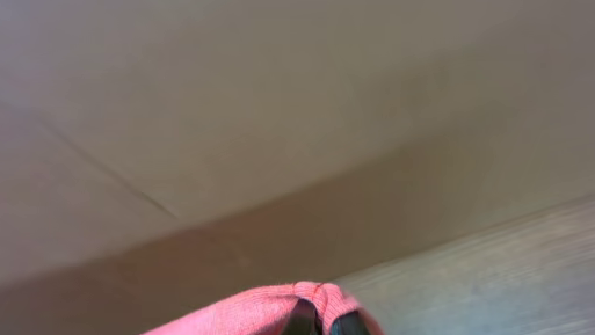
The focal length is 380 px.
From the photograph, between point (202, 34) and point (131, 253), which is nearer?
point (202, 34)

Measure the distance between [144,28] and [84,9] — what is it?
3.5 centimetres

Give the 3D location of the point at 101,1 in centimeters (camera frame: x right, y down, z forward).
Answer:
(-11.9, -10.2, 24.0)

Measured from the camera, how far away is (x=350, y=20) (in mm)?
263

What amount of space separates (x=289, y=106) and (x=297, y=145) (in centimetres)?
4.6

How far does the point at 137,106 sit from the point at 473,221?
1.377 feet

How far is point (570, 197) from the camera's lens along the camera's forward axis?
0.463 metres

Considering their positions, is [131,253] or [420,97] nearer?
[420,97]

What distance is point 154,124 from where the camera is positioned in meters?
0.315

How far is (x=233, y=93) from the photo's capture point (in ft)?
0.986

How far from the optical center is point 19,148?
1.050ft

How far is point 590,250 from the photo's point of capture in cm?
43.0

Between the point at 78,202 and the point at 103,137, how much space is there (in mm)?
96

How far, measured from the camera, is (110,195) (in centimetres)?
37.4

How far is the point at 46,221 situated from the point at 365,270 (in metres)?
0.400

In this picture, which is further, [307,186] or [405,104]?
[307,186]

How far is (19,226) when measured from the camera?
1.296 feet

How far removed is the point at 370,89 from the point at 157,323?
0.526 meters

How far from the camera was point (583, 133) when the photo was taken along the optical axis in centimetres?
37.6

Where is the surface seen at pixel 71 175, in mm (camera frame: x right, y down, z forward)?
(-202, 7, 350)

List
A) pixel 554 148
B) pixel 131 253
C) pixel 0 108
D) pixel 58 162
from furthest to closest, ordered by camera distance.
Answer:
pixel 131 253 → pixel 554 148 → pixel 58 162 → pixel 0 108

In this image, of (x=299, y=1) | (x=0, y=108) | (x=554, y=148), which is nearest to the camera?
(x=299, y=1)

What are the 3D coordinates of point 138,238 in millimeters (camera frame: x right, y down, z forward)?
(-177, 79, 431)
